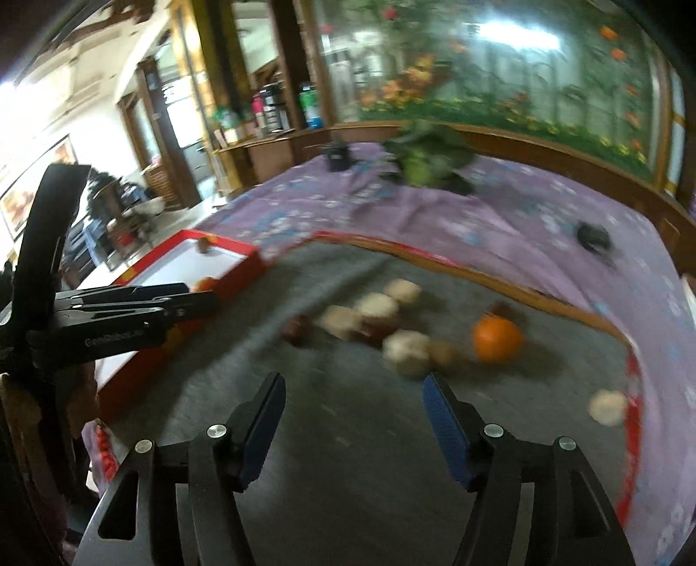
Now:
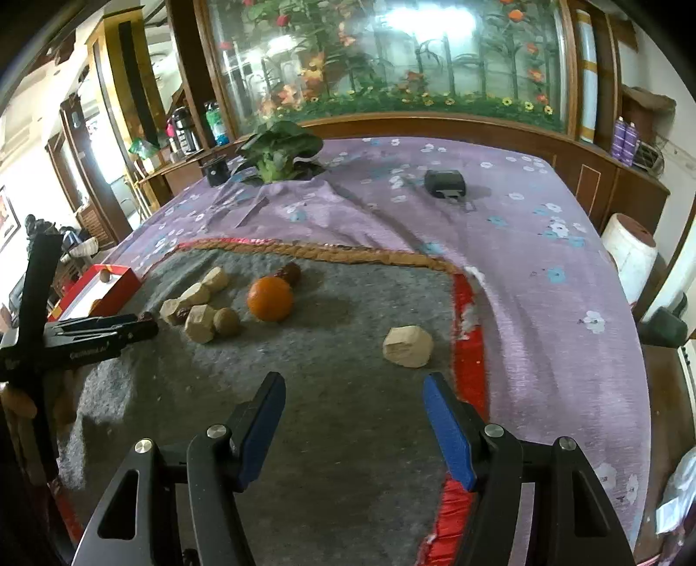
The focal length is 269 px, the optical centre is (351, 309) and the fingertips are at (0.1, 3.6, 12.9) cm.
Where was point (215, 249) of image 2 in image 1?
[385, 253]
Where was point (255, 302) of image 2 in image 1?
[490, 345]
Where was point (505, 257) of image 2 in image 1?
[646, 330]
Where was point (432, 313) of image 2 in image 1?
[613, 377]
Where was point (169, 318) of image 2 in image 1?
[342, 331]
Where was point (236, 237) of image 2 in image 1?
[412, 246]
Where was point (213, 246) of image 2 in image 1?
[381, 249]
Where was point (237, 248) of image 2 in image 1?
[418, 261]
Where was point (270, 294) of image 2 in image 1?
[507, 340]
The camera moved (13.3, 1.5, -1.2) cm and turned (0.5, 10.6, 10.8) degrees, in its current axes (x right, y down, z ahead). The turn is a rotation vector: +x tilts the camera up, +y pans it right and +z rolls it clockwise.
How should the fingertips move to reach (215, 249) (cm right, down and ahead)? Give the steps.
In image 1: (385, 253)
Lens distortion: too large to triangulate
Estimated depth ≈ 28.0 cm
Right of the camera ≈ -15.8 cm
Down from the camera ≈ -7.0 cm
Offset = (right, down, depth) - fingertips = (-15.8, -7.0, 28.0) - (0.1, 3.6, 12.9) = (-15.9, -10.6, 15.1) cm
Between the fingers? no
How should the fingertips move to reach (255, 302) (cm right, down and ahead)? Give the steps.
In image 1: (490, 345)
Lens distortion: too large to triangulate
Estimated depth ≈ 18.4 cm
Right of the camera ≈ -6.9 cm
Down from the camera ≈ -0.5 cm
Offset = (right, down, depth) - fingertips = (-6.9, -0.5, 18.4) - (0.1, 3.6, 12.9) = (-7.0, -4.1, 5.5) cm
Between the fingers? no
